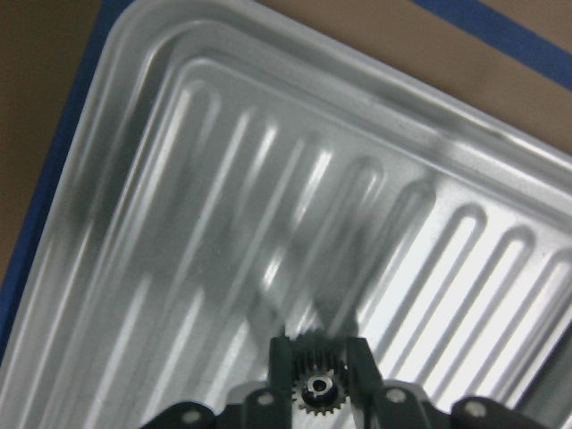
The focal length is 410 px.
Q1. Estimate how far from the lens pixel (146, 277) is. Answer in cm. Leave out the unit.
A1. 14.9

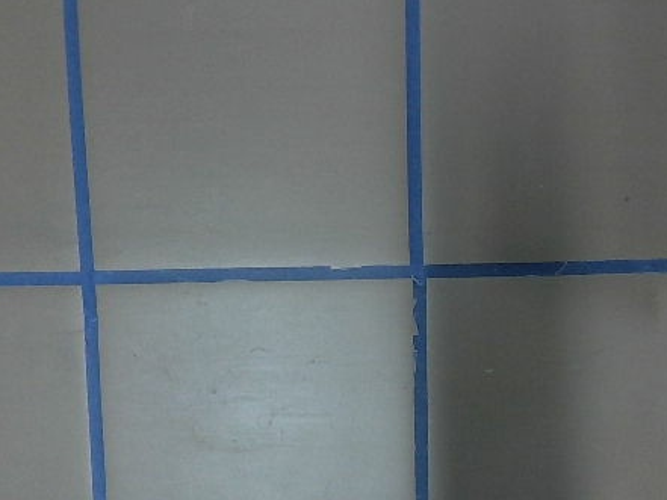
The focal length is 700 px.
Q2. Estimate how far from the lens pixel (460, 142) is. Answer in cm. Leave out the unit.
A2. 49.2

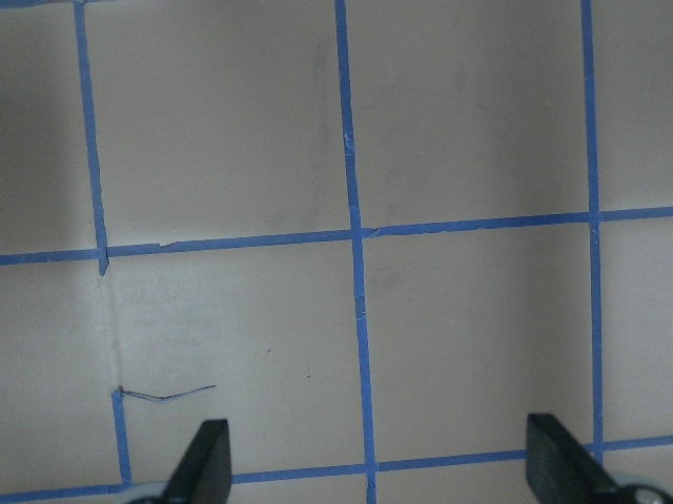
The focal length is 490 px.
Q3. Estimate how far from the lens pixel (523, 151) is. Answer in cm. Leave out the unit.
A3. 47.6

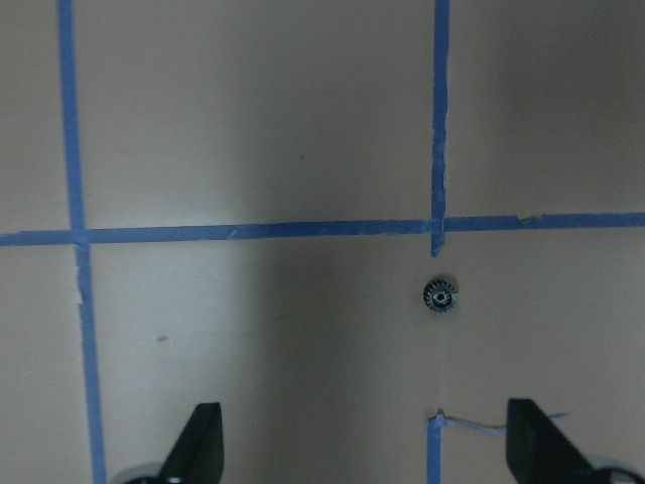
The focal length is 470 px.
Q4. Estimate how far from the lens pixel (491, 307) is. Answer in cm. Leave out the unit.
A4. 29.4

